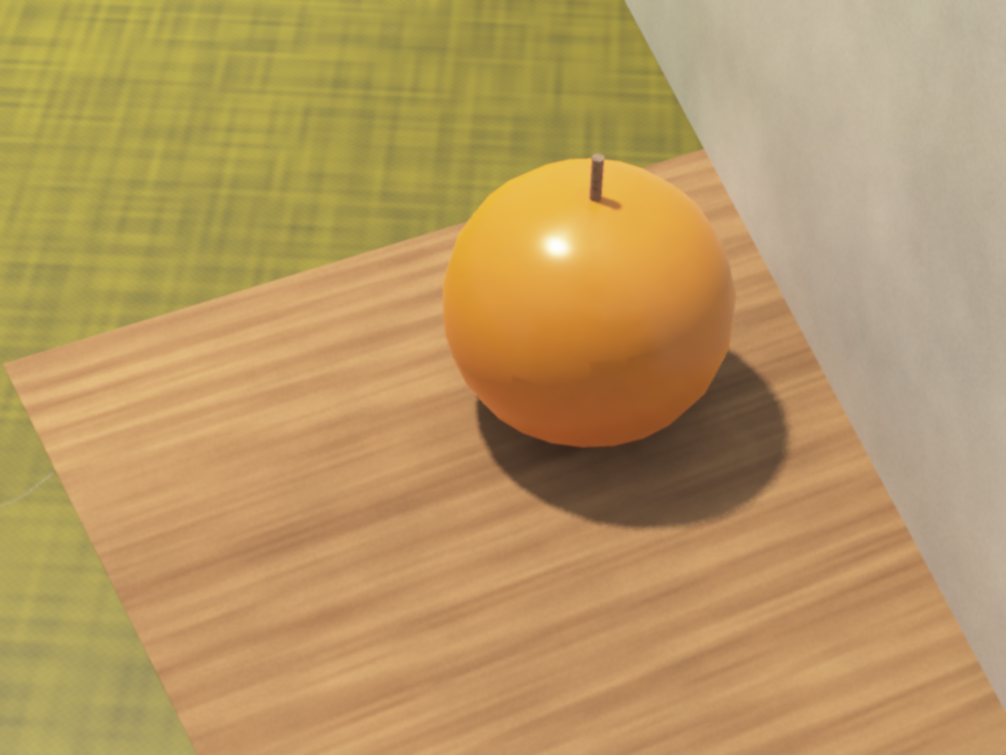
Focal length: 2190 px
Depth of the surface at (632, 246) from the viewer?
42.7 cm
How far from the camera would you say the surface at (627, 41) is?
57.0 cm
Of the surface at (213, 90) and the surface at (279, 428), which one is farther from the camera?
the surface at (213, 90)
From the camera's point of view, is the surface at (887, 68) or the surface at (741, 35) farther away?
the surface at (741, 35)
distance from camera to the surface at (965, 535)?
41.9 cm
